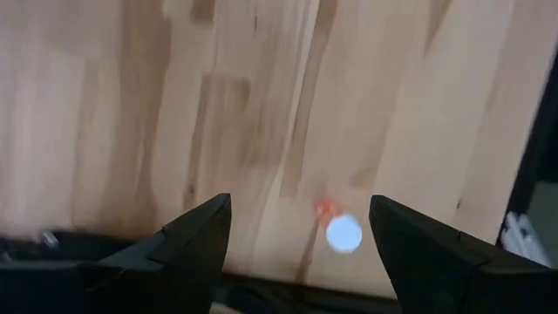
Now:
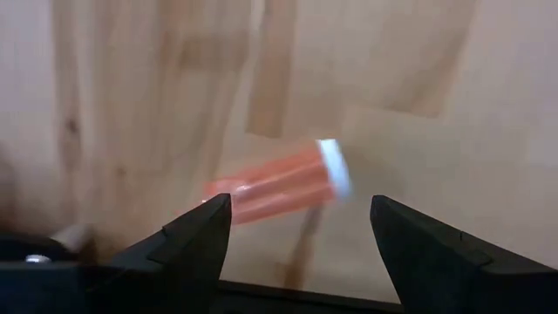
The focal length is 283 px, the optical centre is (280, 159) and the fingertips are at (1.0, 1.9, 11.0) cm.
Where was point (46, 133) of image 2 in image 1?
[178, 194]
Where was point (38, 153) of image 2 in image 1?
[173, 203]
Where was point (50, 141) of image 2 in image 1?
[179, 197]
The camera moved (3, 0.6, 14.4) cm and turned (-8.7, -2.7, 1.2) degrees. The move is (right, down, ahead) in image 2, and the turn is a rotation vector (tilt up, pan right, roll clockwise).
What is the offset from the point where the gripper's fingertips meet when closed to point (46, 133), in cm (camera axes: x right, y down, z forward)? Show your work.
Same point in image 1: (178, 194)
Lens distortion: small
With the camera's turn undone = (178, 194) rotated by (8.7, 2.7, -1.2) degrees = (194, 153)
Disparity in x = 194 - 46 = 148 px
Pixels from centre = 194 - 280 = -86 px
Depth = (focal length · move right - pixels from centre · move ahead) / disparity = (283 · 3 - (-86) · 14.4) / 148 = (849 - (-1238.4)) / 148 = 2087.4 / 148 = 14.1 cm
Right of the camera = (x - centre x) · depth / focal length = (46 - 280) · 14.1 / 283 = -11.7 cm
Down from the camera = (y - centre y) · depth / focal length = (133 - 159) · 14.1 / 283 = -1.3 cm
Offset = (right, down, depth) - fingertips = (-11.7, -1.3, 14.1) - (1.0, 1.9, 11.0) = (-12.7, -3.2, 3.1) cm
If I closed now, would that point be between the fingertips? no
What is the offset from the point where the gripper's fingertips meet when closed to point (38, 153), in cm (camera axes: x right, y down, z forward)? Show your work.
Same point in image 1: (173, 203)
Lens distortion: small
With the camera's turn undone = (173, 203) rotated by (8.7, 2.7, -1.2) degrees = (190, 161)
Disparity in x = 190 - 38 = 152 px
Pixels from centre = 190 - 280 = -90 px
Depth = (focal length · move right - pixels from centre · move ahead) / disparity = (283 · 3 - (-90) · 14.4) / 152 = (849 - (-1296)) / 152 = 2145 / 152 = 14.1 cm
Right of the camera = (x - centre x) · depth / focal length = (38 - 280) · 14.1 / 283 = -12.1 cm
Down from the camera = (y - centre y) · depth / focal length = (153 - 159) · 14.1 / 283 = -0.3 cm
Offset = (right, down, depth) - fingertips = (-12.1, -0.3, 14.1) - (1.0, 1.9, 11.0) = (-13.1, -2.2, 3.1) cm
If I closed now, would that point be between the fingertips? no
